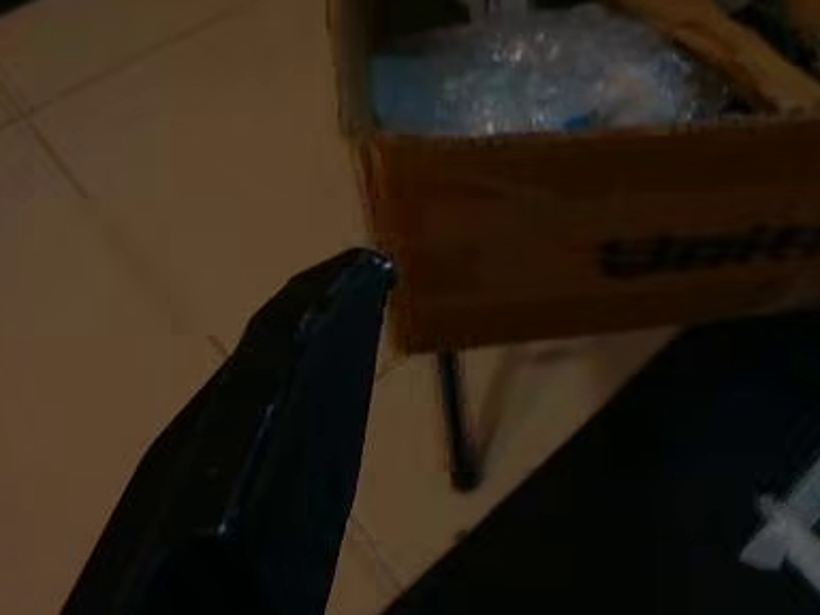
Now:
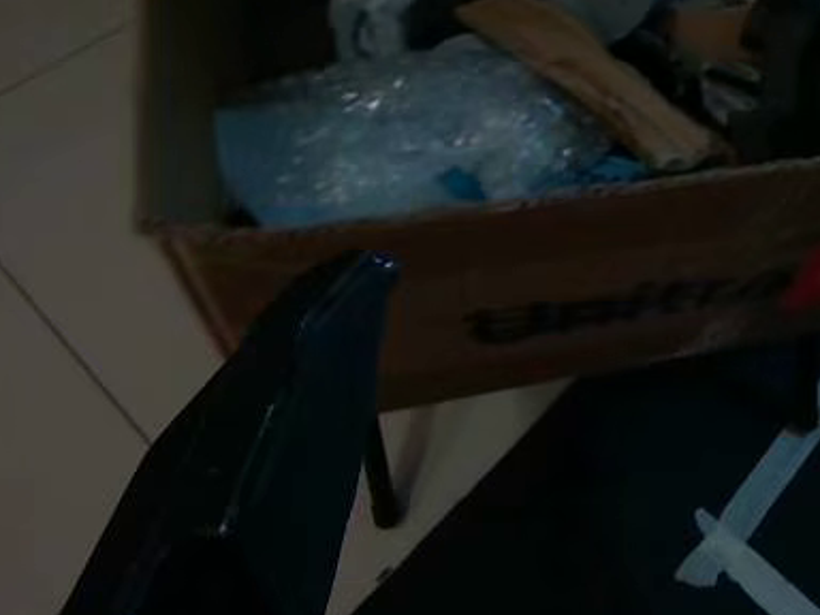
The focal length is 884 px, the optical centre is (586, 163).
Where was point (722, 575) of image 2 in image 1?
[786, 560]
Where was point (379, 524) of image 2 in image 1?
[455, 486]
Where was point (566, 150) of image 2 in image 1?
[693, 102]
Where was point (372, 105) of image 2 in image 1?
[516, 56]
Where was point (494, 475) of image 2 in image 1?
[566, 449]
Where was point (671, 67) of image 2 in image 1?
[786, 35]
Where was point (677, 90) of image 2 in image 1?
[793, 56]
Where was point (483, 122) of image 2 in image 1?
[618, 73]
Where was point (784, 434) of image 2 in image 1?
out of view
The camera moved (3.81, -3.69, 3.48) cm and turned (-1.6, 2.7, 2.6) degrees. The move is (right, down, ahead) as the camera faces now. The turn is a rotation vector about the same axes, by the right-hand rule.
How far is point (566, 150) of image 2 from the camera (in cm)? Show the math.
In image 1: (693, 102)
Lens distortion: small
Without the rotation = (693, 102) rotated by (1.6, -2.7, -2.6) degrees = (648, 74)
Shift in x = 648 - 566 = 82 px
Pixels from centre = 648 - 586 = 62 px
Depth = (focal length * move right - pixels from centre * move ahead) / shift = (884 * 3.81 - 62 * 3.48) / 82 = (3368.04 - 215.76) / 82 = 3152.28 / 82 = 38.4 cm
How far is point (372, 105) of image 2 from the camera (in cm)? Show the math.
In image 1: (516, 56)
Lens distortion: small
Without the rotation = (516, 56) rotated by (1.6, -2.7, -2.6) degrees = (468, 35)
Shift in x = 468 - 372 = 96 px
Pixels from centre = 468 - 586 = -118 px
Depth = (focal length * move right - pixels from centre * move ahead) / shift = (884 * 3.81 - (-118) * 3.48) / 96 = (3368.04 - (-410.64)) / 96 = 3778.68 / 96 = 39.4 cm
